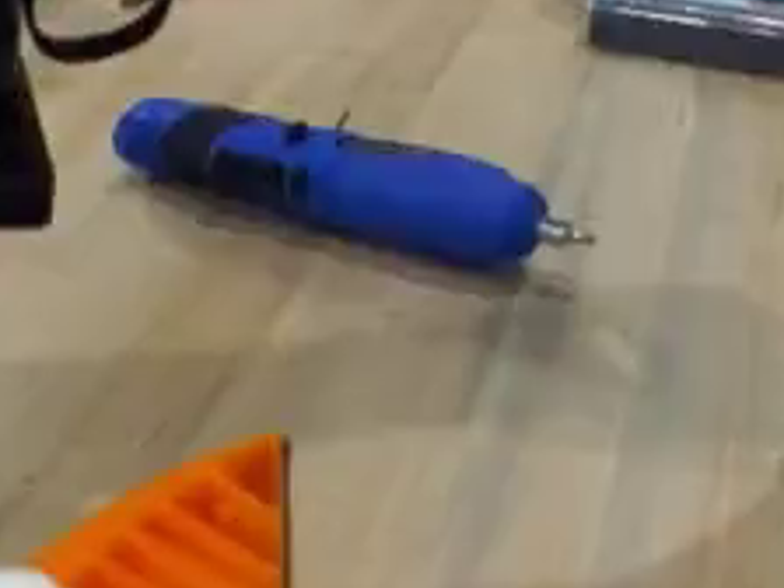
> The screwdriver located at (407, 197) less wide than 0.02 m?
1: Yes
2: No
2
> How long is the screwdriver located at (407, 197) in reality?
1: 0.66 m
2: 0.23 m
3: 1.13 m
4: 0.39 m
2
